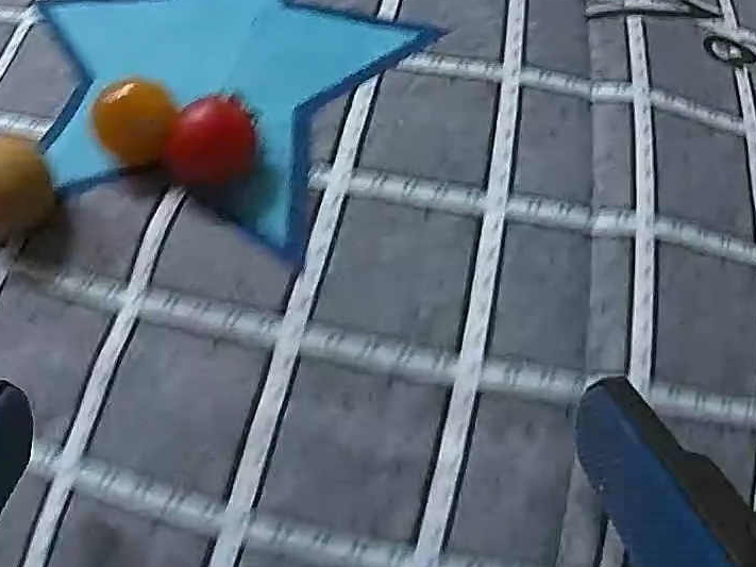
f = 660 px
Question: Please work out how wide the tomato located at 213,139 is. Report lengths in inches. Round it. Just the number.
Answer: 1

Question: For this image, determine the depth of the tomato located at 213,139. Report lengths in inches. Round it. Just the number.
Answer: 6

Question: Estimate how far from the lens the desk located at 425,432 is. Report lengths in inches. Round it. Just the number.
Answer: 5

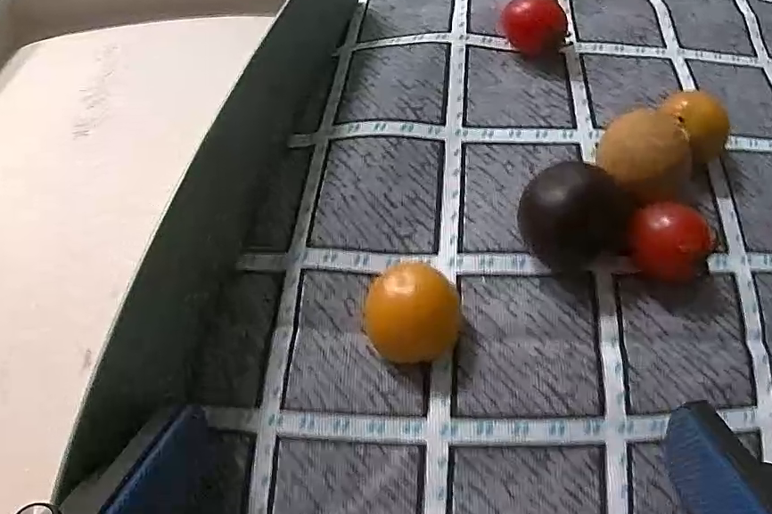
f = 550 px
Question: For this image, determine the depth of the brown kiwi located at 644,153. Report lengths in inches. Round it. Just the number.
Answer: 5

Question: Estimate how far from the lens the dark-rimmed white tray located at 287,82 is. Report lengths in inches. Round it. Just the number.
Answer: 6

